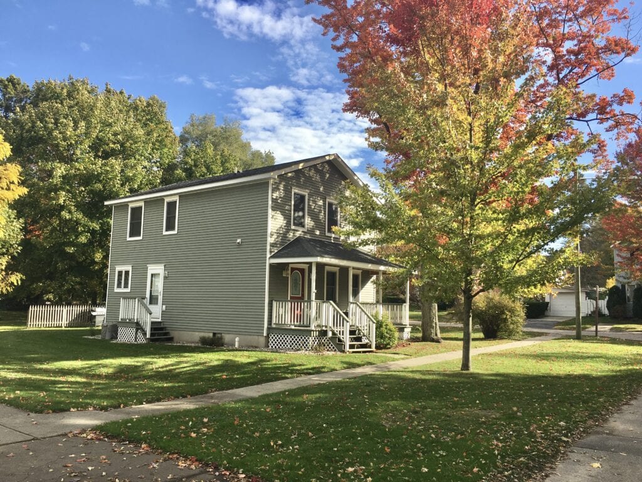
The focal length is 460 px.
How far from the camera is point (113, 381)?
1000 centimetres

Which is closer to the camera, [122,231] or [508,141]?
[508,141]

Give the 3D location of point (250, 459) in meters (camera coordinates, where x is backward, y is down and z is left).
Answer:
(-5.04, 2.37, 0.77)

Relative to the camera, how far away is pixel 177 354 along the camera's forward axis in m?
14.5

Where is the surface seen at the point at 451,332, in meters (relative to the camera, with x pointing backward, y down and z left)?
(-24.95, 4.94, -7.03)

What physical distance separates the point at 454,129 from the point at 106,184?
24.2 metres

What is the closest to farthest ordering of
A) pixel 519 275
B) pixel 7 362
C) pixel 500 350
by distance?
pixel 519 275 < pixel 7 362 < pixel 500 350

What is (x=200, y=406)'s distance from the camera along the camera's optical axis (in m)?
7.67

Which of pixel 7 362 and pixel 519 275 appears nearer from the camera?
pixel 519 275

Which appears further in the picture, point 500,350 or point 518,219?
point 500,350

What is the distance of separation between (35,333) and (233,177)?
1159 cm

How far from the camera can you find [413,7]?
15000mm

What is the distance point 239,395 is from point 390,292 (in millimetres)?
29074

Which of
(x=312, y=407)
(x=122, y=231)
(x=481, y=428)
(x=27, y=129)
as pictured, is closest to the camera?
(x=481, y=428)

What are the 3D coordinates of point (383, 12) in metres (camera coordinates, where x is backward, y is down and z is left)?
(-16.81, -8.26, -2.26)

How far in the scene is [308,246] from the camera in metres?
16.7

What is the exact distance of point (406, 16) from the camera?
15266 mm

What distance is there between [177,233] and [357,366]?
35.2ft

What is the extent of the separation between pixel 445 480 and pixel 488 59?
1055cm

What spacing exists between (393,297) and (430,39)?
109 feet

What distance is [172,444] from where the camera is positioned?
18.1 feet

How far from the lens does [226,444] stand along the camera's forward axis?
5.55 metres

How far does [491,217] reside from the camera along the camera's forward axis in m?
10.1
